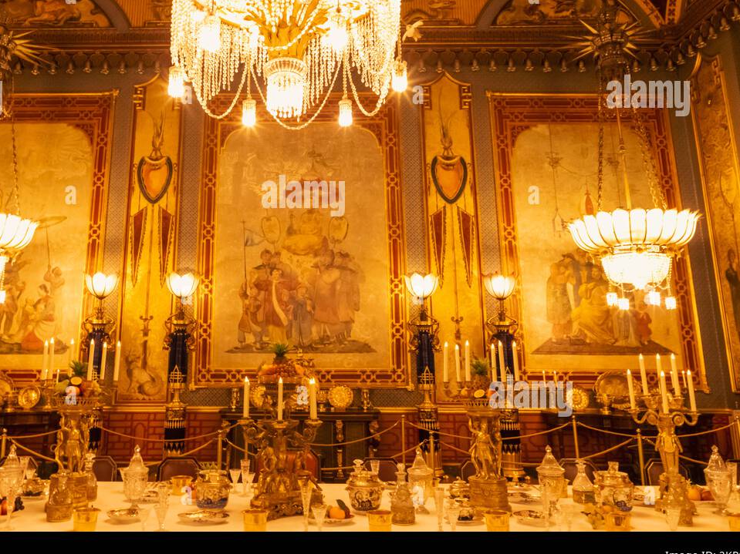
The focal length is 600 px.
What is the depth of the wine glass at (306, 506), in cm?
332.4
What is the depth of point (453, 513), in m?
3.32
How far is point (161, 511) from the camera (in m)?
3.24
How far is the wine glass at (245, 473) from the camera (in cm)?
449.8
